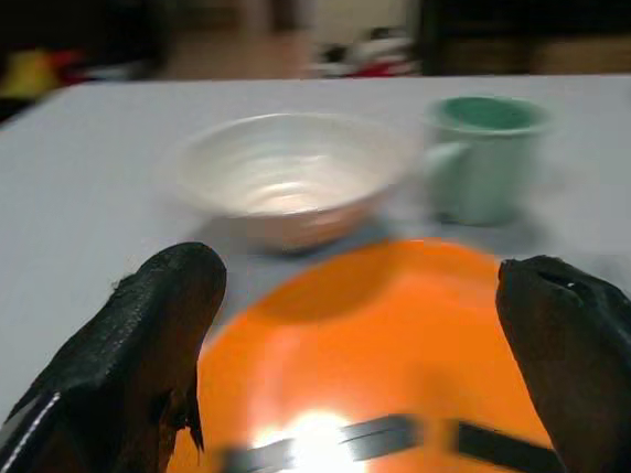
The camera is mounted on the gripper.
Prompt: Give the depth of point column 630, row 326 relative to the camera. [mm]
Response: roughly 65 millimeters

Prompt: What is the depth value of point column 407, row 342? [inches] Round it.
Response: roughly 10 inches

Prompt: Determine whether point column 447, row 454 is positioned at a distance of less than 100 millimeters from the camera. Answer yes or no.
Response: no

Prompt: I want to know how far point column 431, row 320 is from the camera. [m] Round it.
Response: roughly 0.26 meters

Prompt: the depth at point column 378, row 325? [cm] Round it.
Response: roughly 26 centimeters

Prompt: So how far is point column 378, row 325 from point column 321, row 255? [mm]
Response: roughly 78 millimeters

